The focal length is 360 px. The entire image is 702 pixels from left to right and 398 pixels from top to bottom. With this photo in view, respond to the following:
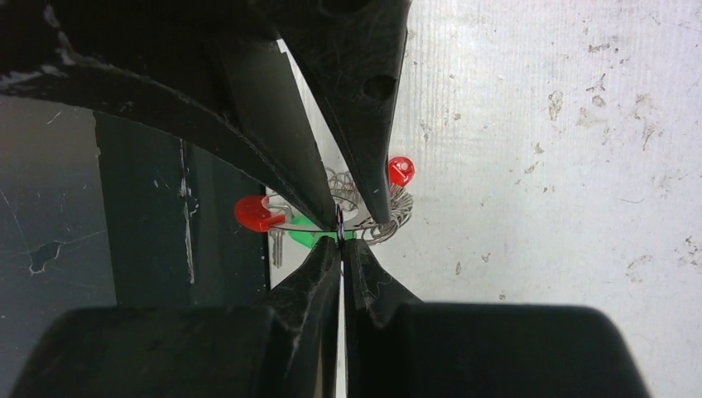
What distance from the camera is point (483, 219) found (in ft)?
0.945

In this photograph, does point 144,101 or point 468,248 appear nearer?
point 144,101

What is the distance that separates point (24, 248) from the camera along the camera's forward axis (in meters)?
0.307

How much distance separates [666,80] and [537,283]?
181 millimetres

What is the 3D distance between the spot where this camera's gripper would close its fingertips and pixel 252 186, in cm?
16.3

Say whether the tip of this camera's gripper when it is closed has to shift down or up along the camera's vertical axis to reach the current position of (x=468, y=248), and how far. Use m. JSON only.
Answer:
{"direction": "down", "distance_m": 0.022}

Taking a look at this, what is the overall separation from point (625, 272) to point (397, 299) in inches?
11.91

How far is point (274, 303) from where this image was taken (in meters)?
0.081

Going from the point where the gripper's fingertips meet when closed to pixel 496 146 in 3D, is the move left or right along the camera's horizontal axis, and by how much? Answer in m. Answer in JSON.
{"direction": "right", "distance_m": 0.118}

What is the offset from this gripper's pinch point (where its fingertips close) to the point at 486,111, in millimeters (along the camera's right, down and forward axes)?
(109, -85, 125)

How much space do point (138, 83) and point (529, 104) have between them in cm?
27.7

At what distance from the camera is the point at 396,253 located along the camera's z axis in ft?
0.969

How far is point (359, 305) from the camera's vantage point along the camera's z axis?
7.7cm

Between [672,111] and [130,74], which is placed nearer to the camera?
[130,74]

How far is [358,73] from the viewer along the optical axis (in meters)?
0.075

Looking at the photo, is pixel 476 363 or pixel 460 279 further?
pixel 460 279

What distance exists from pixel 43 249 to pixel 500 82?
1.319ft

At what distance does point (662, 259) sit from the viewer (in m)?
0.288

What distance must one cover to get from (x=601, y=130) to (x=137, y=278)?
39.6 centimetres

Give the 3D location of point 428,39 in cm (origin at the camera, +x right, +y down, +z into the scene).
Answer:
(6.0, -11.9, 26.8)

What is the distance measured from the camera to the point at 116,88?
0.065 meters

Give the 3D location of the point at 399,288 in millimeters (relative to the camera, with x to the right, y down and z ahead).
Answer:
(12, 22, 88)

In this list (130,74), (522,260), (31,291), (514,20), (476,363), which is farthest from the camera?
(31,291)

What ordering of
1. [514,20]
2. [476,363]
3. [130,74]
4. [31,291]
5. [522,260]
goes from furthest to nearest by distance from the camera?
[31,291], [522,260], [514,20], [130,74], [476,363]

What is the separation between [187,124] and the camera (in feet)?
0.278

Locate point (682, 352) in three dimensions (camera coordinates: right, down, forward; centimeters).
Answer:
(28.2, 13.0, 30.0)
